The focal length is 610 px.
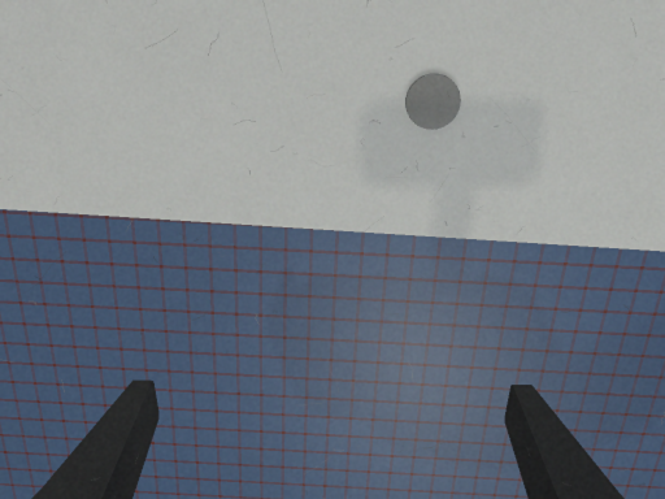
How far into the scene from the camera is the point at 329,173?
9.82 inches

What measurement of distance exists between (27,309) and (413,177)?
18.5 centimetres

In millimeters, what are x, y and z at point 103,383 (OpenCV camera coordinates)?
(-111, 65, 294)

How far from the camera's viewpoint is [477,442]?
30.2 centimetres

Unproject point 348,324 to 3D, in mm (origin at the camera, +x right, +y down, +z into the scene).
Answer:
(7, 34, 277)

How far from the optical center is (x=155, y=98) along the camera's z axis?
24.0 cm

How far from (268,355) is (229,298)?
3.4cm

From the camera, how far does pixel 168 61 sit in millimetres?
234

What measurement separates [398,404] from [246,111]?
6.10 inches

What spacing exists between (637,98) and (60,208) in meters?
0.238

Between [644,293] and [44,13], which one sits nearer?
[44,13]

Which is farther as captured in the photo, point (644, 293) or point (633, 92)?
point (644, 293)

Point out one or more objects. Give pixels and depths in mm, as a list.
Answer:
- coin (433, 102): 235 mm

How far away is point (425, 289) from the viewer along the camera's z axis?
0.883 feet

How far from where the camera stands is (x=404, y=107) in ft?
0.781

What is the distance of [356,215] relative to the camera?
256mm

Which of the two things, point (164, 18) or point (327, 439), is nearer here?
point (164, 18)

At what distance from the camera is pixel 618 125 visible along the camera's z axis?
0.782 ft
